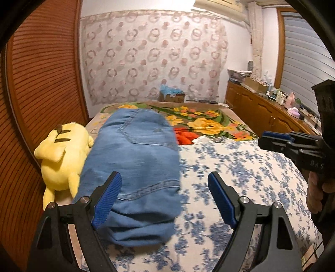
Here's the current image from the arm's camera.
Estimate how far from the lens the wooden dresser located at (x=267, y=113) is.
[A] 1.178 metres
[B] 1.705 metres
A
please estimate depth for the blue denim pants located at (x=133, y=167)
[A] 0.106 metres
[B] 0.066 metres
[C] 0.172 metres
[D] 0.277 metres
C
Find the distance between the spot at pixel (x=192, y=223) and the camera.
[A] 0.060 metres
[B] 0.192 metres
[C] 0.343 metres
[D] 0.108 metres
B
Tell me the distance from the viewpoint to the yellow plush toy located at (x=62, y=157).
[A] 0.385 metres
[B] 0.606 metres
A
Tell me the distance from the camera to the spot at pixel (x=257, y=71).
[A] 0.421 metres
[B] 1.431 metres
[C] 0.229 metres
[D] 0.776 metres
B
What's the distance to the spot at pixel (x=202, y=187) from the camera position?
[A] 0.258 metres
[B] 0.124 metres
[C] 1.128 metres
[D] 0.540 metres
A
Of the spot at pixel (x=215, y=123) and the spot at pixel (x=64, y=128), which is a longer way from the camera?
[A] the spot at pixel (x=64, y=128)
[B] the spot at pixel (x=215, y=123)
B
